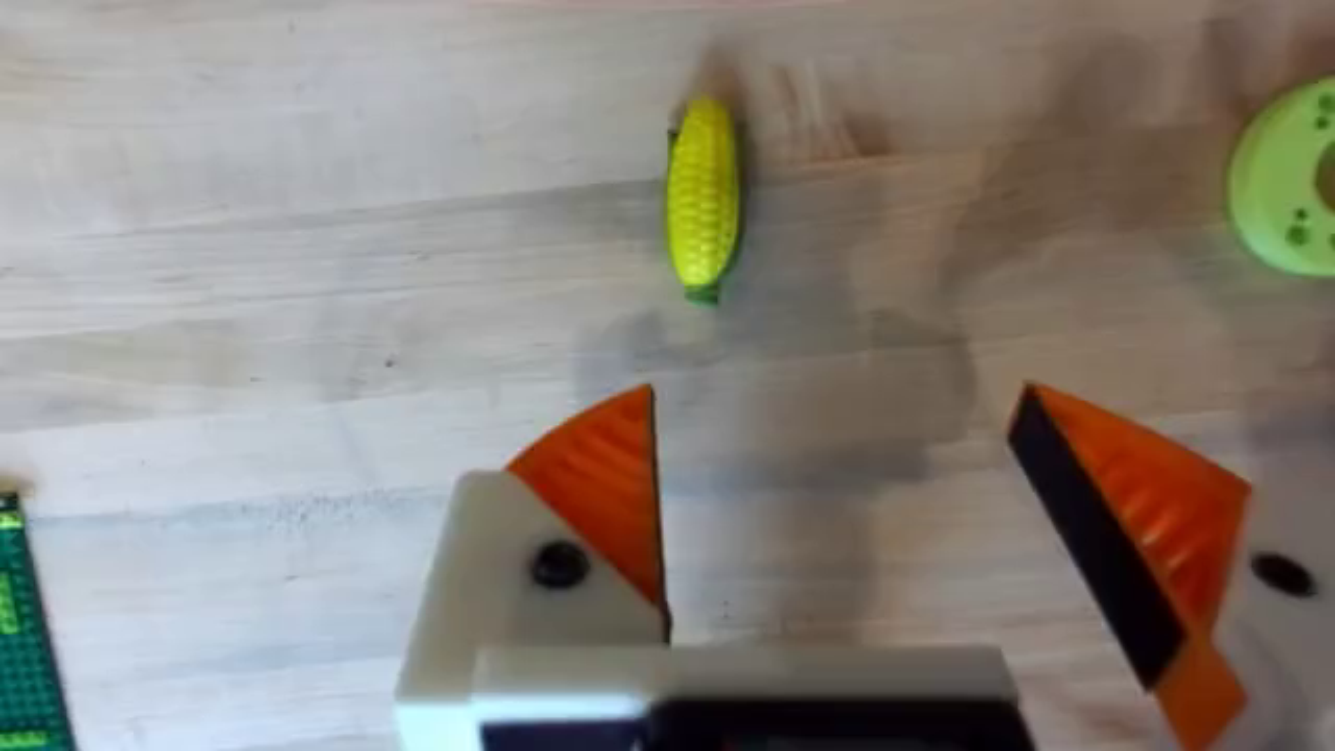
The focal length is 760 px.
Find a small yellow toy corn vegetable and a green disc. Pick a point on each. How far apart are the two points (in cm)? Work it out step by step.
Small yellow toy corn vegetable: pixel (701, 167), depth ~ 32.7 cm
Green disc: pixel (1281, 215), depth ~ 33.6 cm
Offset across the image ~ 25.8 cm
Depth offset = 33.6 - 32.7 = 0.9 cm
Total distance = sqrt(offset across the image**2 + depth offset**2) = sqrt(25.8**2 + 0.9**2) = 25.8 cm
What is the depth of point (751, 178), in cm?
35.6
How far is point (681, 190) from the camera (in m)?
0.330
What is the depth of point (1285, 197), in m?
0.335
